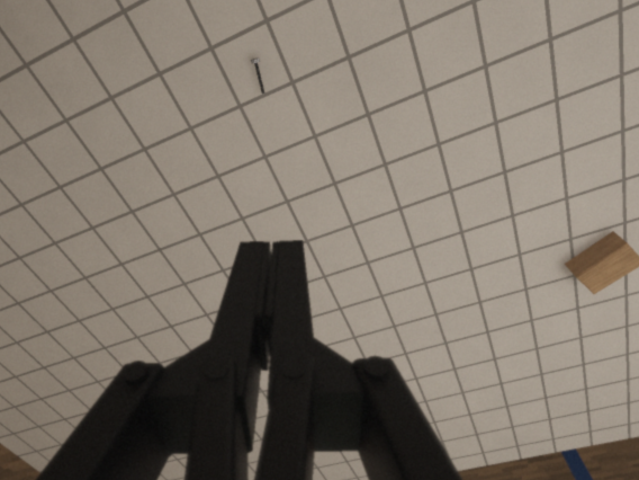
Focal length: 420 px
Depth-wise, which is further back, the bolt at pixel 258,72 or the block at pixel 604,263? The block
What is the depth value of point 485,451? 61.4 cm
What depth would a depth sensor at the camera report for point 162,100? 34.2 cm
How far away does point 156,243 sit from the point where this was shot? 41.7 cm
Estimate how far from the lens point 595,328 is. 48.6 cm
